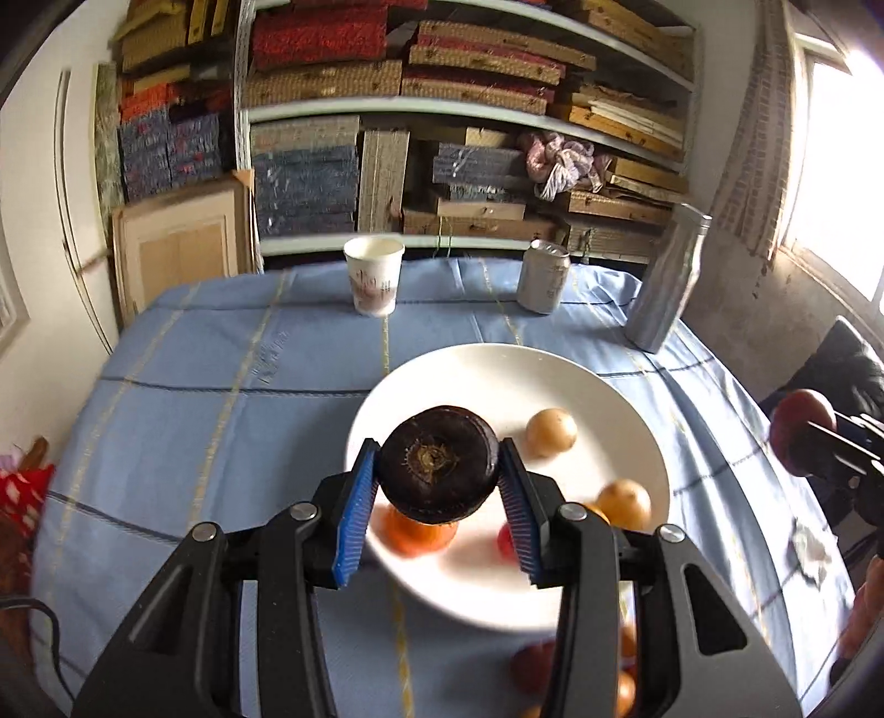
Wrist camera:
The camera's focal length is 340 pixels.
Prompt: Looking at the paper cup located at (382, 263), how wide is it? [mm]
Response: Best guess: 59 millimeters.

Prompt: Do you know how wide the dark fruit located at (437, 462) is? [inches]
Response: It measures about 1.6 inches.

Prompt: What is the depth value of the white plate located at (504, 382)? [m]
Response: Roughly 0.325 meters.

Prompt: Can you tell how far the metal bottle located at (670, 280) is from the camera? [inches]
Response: 14.1 inches or so.

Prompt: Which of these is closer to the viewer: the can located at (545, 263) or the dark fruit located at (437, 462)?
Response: the dark fruit

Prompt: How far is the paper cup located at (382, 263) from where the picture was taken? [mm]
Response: Maybe 370 millimeters.

